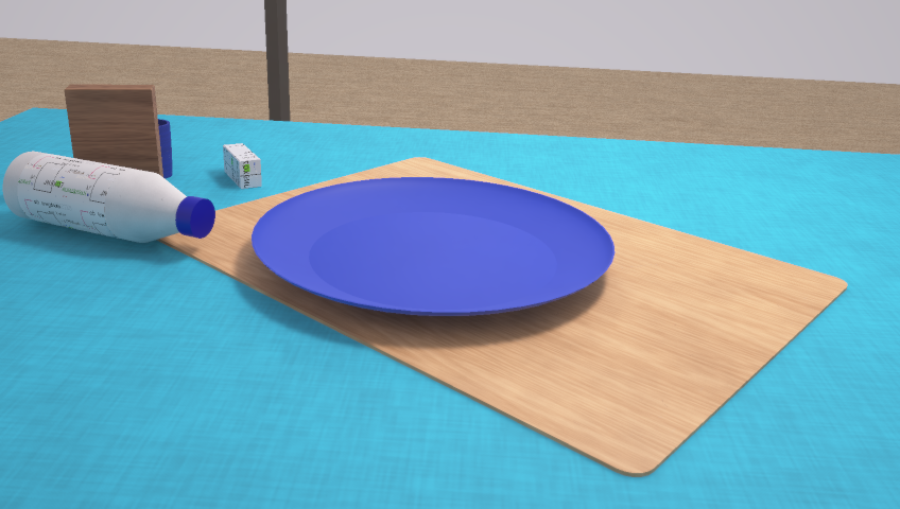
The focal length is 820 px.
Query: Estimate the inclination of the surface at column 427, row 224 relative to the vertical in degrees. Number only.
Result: 90
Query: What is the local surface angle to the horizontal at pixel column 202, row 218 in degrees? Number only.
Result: 90
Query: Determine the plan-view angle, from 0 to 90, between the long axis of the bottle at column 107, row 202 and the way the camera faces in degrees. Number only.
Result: 70
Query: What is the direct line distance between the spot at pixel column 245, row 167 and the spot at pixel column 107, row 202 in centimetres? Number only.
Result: 17
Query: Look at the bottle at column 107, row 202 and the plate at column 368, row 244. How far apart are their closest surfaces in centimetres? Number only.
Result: 3
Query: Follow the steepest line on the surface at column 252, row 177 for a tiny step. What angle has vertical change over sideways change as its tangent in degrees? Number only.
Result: 90
